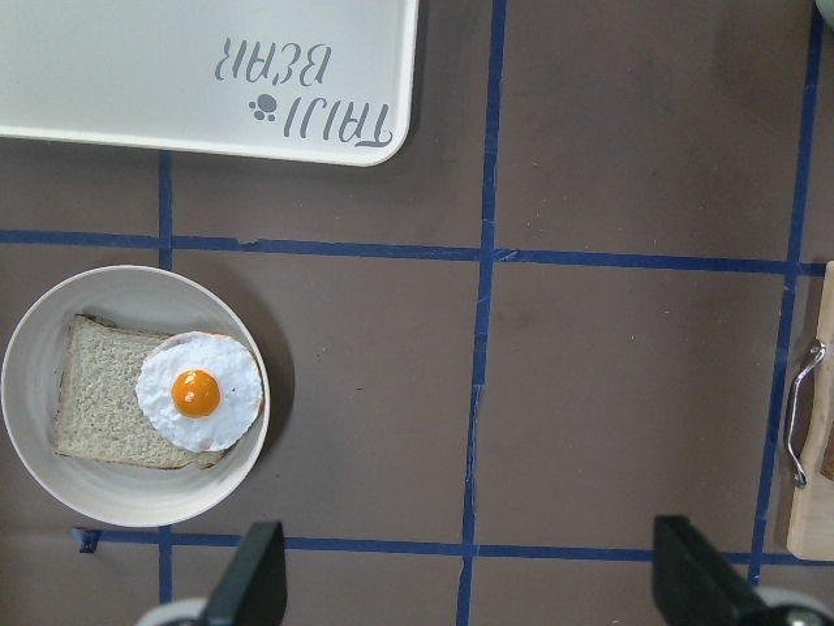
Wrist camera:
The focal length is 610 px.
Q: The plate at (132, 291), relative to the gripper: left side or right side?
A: left
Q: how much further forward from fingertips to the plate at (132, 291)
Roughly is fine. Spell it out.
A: thirty centimetres
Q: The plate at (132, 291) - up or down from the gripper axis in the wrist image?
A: up
